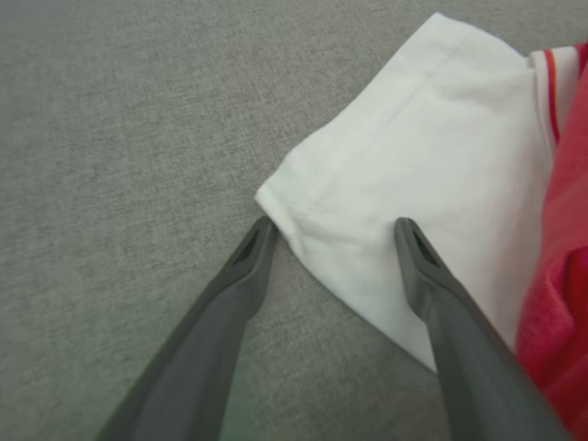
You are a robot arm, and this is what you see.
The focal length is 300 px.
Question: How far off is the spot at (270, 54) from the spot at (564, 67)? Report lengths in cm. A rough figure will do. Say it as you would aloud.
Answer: Twelve centimetres

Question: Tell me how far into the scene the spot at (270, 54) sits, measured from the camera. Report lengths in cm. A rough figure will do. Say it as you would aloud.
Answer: Thirteen centimetres

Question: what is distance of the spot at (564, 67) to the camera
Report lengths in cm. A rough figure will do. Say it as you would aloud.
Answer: Eleven centimetres

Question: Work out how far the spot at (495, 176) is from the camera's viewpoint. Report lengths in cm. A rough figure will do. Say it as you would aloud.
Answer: Ten centimetres

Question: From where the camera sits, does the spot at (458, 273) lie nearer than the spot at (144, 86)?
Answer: Yes

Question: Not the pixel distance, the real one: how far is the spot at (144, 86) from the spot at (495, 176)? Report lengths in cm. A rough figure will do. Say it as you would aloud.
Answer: Fourteen centimetres

